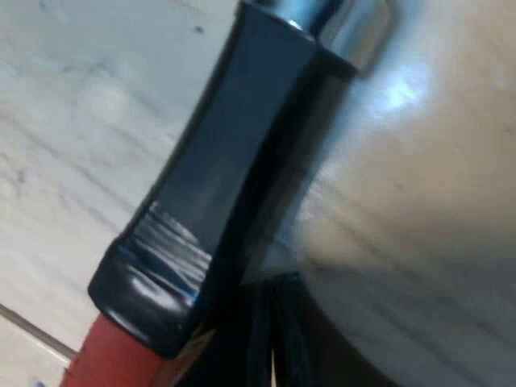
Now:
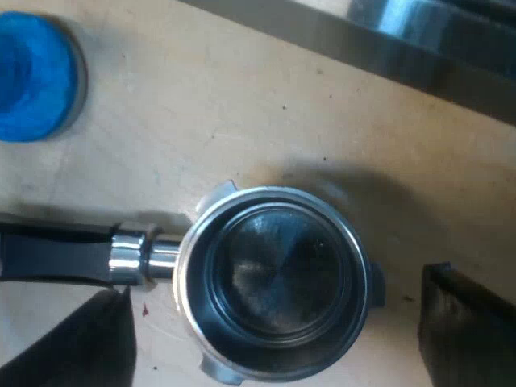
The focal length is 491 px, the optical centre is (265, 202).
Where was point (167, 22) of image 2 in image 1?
out of view
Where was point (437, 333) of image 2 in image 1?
on the gripper
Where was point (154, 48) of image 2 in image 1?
out of view
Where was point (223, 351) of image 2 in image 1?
out of view
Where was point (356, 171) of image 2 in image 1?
out of view
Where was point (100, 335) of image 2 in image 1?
on the gripper
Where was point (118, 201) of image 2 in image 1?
out of view
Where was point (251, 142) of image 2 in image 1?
out of view
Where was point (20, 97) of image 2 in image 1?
out of view
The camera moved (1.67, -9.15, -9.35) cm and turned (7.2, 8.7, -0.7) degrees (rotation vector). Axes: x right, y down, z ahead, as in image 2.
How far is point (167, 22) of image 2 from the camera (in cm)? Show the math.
Match in image 1: out of view, so can't triangulate
Depth by eye ≈ 18.7 cm
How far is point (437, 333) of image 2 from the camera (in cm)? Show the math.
Match in image 1: it moves with the camera, so can't triangulate
Depth by eye ≈ 10.4 cm
